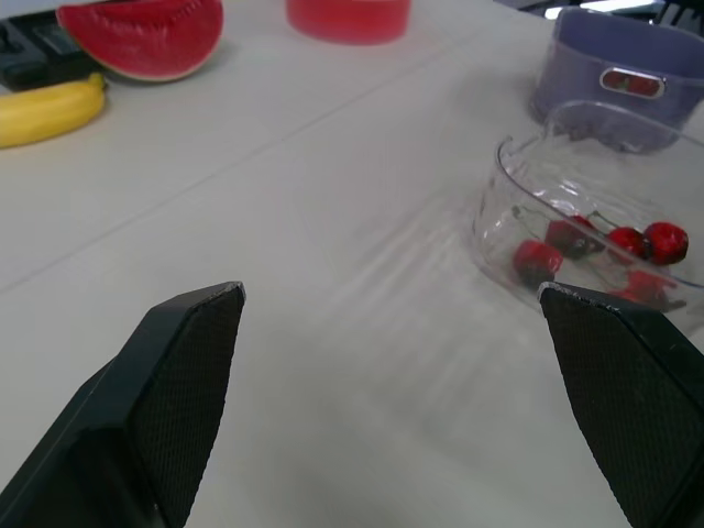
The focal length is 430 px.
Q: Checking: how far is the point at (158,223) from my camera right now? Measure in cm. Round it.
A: about 30 cm
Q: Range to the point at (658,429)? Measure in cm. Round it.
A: about 6 cm
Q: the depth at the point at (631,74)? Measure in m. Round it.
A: about 0.36 m
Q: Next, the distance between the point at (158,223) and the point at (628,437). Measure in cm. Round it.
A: about 30 cm
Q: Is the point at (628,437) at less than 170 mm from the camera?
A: yes
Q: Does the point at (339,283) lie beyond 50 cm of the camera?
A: no
